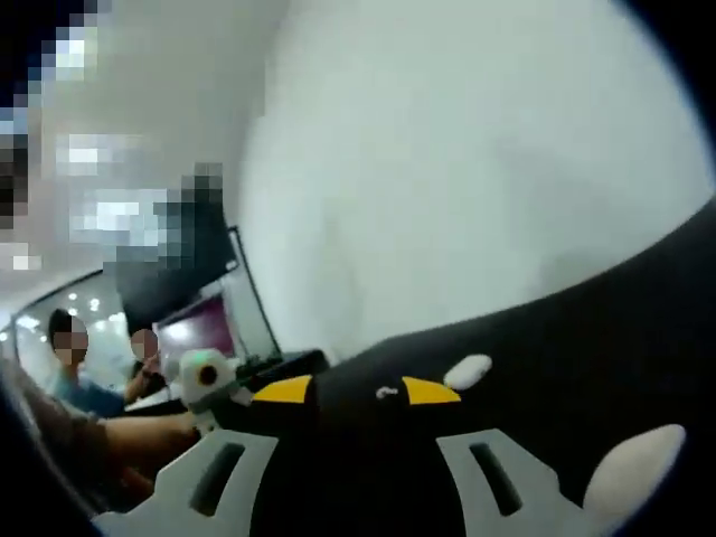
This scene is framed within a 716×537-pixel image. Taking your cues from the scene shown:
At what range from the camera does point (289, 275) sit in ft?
4.618

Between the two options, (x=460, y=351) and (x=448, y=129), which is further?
(x=448, y=129)

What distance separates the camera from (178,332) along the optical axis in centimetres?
62.7

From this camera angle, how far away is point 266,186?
1.331 metres

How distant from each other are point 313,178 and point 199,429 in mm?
903

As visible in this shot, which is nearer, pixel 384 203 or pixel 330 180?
pixel 384 203

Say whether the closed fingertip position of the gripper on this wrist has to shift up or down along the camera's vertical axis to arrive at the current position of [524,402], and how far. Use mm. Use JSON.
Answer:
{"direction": "down", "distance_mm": 59}

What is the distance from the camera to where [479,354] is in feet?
0.987

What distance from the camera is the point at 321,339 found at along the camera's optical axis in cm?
128.1

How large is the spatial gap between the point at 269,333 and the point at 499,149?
2.373 m

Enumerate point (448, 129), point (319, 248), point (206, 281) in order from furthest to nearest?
point (319, 248), point (206, 281), point (448, 129)

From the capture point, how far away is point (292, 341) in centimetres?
177.1

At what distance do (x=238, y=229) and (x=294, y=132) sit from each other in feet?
5.646

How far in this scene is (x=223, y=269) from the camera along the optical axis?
1.931ft

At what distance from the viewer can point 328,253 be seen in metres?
0.957

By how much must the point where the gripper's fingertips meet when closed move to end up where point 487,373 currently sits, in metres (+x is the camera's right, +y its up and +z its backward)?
(0.143, -0.068, -0.106)

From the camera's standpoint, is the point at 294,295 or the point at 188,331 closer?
the point at 188,331

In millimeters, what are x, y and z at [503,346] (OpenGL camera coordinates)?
(206, -108, -276)

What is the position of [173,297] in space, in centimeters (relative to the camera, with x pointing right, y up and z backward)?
(-59.5, -8.8, -59.3)

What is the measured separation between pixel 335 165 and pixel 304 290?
718 mm

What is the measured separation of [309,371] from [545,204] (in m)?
1.322

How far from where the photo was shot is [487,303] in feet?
1.549

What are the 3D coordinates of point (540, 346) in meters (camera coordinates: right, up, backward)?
(0.218, -0.091, -0.210)

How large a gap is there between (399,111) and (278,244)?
1125mm

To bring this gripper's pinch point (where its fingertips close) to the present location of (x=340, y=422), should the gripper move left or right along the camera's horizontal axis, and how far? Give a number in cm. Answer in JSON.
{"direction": "left", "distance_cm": 3.5}

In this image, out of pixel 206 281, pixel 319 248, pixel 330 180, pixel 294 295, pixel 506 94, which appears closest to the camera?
pixel 506 94

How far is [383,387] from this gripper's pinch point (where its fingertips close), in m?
0.268
